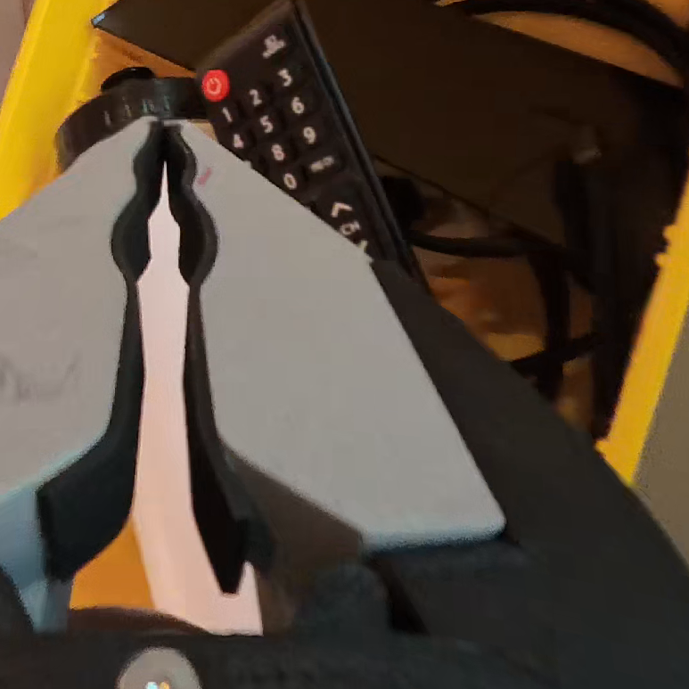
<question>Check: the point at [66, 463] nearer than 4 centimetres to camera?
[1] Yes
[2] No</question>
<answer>2</answer>
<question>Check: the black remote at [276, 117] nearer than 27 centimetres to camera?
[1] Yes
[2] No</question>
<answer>1</answer>
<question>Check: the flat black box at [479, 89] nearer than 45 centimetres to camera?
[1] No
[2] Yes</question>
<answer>2</answer>
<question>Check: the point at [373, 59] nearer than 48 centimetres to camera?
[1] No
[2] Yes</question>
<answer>2</answer>
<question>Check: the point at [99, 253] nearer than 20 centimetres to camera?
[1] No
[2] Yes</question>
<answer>2</answer>
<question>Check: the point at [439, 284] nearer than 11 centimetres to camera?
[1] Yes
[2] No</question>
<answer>2</answer>
